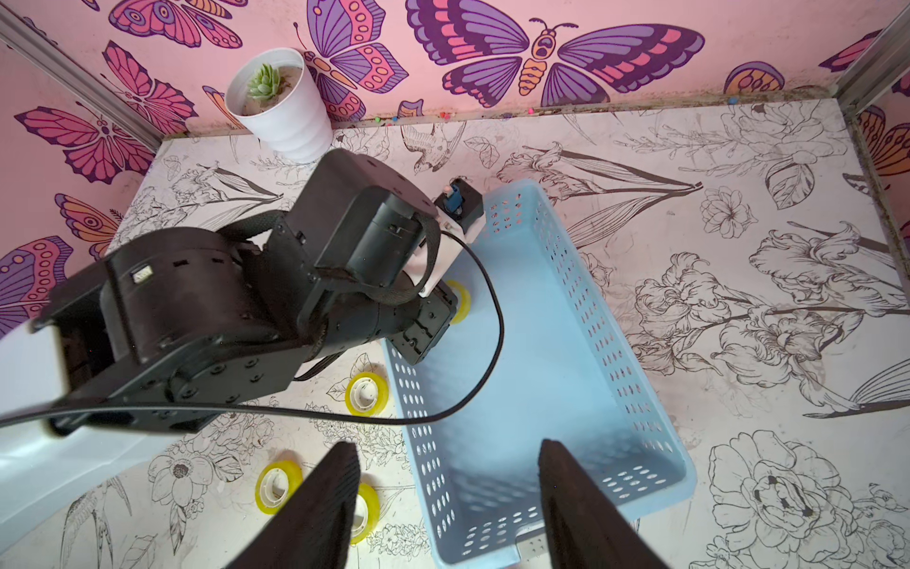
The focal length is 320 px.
Can you tell me if the white ribbed pot at (x=292, y=127) is too wide for a gripper that opens to 8 centimeters?
yes

What should the robot do to move the white ribbed pot at (x=292, y=127) to where the green succulent at (x=267, y=79) is? Give the distances along the camera's left/right, up/down and forward/back. Answer in centimeters. Count right and up and forward as positive.
[-3.1, +5.9, -1.2]

